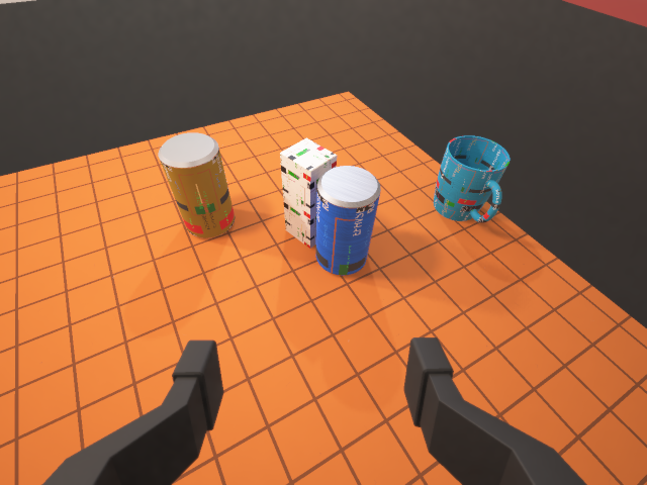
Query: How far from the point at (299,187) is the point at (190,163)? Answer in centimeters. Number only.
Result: 12.0
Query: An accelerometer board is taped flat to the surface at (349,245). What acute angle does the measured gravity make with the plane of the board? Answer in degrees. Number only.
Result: 0
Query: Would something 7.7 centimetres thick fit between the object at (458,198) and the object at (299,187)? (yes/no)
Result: Yes.
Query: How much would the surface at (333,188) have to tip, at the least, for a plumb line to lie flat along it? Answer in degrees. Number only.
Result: 90
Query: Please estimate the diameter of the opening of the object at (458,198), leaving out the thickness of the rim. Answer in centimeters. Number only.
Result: 7.4
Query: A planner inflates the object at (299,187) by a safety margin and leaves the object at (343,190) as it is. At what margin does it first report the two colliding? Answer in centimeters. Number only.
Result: 0.4
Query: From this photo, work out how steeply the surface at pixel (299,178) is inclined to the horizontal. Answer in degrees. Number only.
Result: 90
